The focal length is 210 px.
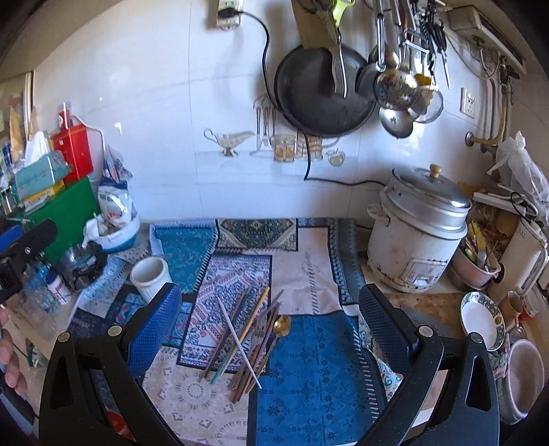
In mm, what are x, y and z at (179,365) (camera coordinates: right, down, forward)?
(-167, 262, 310)

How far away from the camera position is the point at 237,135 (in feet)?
1.63

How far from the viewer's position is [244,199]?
0.60 m

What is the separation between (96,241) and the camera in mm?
464

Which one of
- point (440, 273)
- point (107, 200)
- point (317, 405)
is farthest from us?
point (107, 200)

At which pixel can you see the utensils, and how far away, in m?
(252, 343), 0.363 m

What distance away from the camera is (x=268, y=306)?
0.44 m

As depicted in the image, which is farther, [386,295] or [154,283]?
[386,295]

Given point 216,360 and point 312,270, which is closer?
point 216,360

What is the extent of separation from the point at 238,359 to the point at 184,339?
11.9cm

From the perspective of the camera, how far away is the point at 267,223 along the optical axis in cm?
62.0

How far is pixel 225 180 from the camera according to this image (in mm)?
568

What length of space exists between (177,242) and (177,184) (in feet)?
0.59

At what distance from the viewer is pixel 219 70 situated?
1.313 ft

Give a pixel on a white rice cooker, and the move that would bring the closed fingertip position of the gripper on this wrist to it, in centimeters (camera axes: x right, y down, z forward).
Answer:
[417,236], offset (30.4, -1.6, 22.6)

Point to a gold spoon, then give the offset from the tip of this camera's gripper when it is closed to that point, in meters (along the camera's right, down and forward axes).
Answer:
(280, 327), offset (0.024, 0.167, 0.266)

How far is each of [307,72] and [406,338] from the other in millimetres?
447

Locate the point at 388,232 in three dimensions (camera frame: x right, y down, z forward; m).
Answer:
(0.274, 0.014, 0.427)

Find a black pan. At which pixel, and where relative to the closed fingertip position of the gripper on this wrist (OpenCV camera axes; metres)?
[319,99], offset (0.105, -0.299, 0.243)

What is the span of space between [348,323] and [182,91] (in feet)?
2.19

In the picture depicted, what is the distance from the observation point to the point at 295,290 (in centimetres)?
47.9
